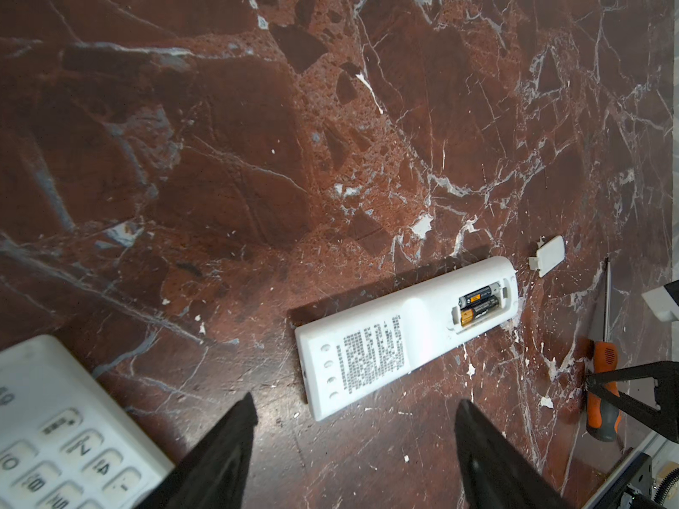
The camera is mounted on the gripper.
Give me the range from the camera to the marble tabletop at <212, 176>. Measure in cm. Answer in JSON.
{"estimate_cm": 14.5}
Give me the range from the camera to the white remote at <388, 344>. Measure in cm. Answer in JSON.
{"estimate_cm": 17.3}
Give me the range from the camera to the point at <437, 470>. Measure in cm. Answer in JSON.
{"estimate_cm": 22.0}
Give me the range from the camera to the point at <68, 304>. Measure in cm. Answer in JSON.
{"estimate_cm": 12.3}
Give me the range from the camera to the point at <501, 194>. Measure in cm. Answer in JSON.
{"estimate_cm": 24.6}
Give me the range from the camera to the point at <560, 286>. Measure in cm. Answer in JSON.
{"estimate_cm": 29.6}
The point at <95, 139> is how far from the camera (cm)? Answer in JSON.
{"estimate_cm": 12.5}
